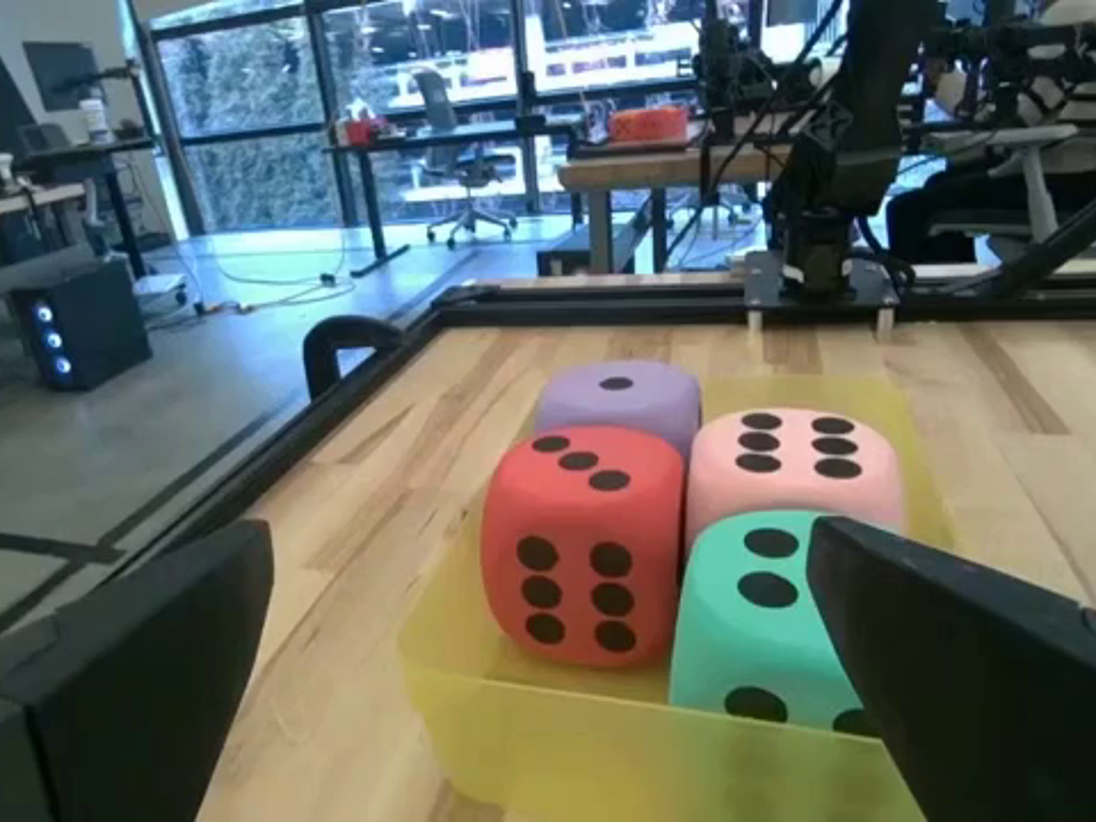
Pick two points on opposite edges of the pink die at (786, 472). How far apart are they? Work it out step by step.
Real span: about 7.9 cm
Edge pixels: (691, 479), (898, 465)
Span in pixels = sqrt((898 - 691)^2 + (479 - 465)^2) = 207 px
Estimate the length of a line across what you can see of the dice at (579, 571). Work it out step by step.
Real span: about 10.0 cm
Edge pixels: (574, 664), (587, 429)
Span in pixels = sqrt((587 - 574)^2 + (664 - 429)^2) = 235 px
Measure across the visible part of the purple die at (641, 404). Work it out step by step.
Real span: about 7.9 cm
Edge pixels: (547, 386), (699, 416)
Span in pixels = sqrt((699 - 547)^2 + (416 - 386)^2) = 155 px
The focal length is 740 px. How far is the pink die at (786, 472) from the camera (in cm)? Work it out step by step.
Depth = focal length * real span / span in pixels = 740 * 7.9 / 207 = 28.2 cm
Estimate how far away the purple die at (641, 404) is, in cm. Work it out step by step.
Depth = focal length * real span / span in pixels = 740 * 7.9 / 155 = 37.7 cm
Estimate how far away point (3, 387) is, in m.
3.593
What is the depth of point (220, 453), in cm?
262.9
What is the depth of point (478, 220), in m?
4.800
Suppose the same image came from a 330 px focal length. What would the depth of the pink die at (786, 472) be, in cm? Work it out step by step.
Depth = focal length * real span / span in pixels = 330 * 7.9 / 207 = 12.6 cm
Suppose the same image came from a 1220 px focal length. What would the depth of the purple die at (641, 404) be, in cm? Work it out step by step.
Depth = focal length * real span / span in pixels = 1220 * 7.9 / 155 = 62.2 cm
